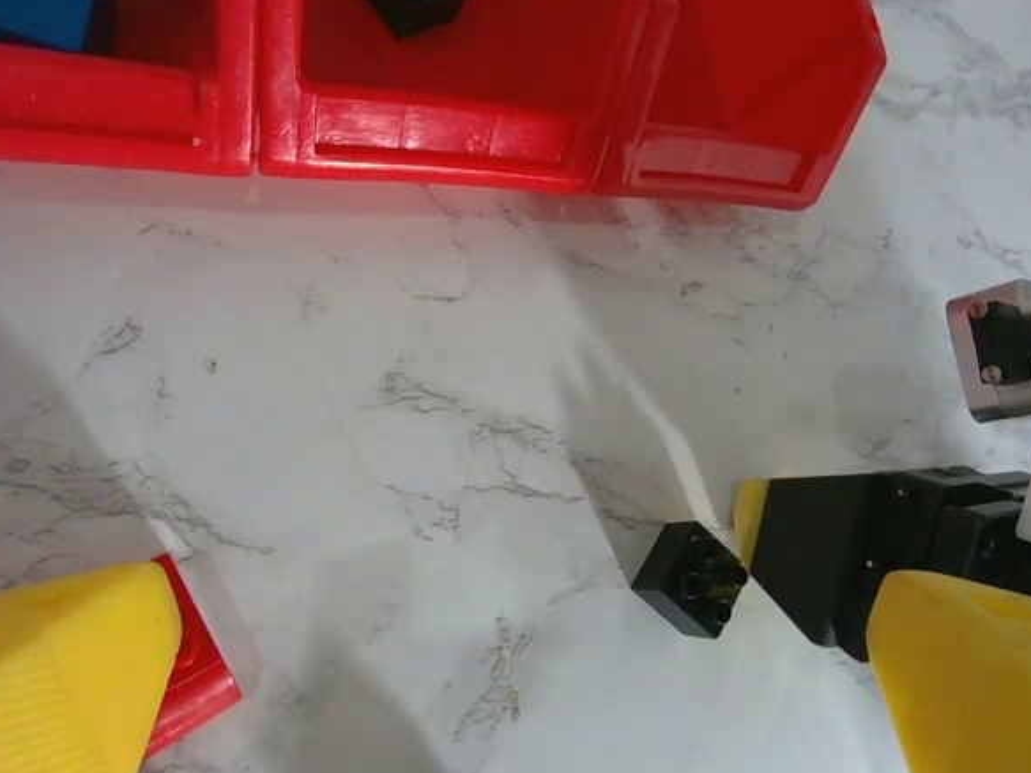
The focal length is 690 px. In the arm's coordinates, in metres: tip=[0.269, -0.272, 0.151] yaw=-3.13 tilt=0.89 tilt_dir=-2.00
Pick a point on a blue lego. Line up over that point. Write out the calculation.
Blue lego: pixel (32, 2)
Spot straight below the gripper: (316, 585)
Offset right in the image: about -0.095 m
Offset up in the image: about 0.150 m
Image right, in the arm's axes = (cos(yaw), sin(yaw)) = (cos(-3.13), sin(-3.13)) = (-1.000, -0.012)
Image up, in the arm's axes = (-sin(yaw), cos(yaw)) = (0.012, -1.000)
Move = offset right * image right + offset up * image up = -0.095 * (-1.000, -0.012) + 0.150 * (0.012, -1.000) = (0.097, -0.149) m
Target = tip + move = (0.269, -0.272) + (0.097, -0.149) = (0.366, -0.421) m
Distance to move = sqrt(0.097^2 + (-0.149)^2) = 0.178 m
Already lined up (within 0.02 m)? 0.178 >= 0.02, so no
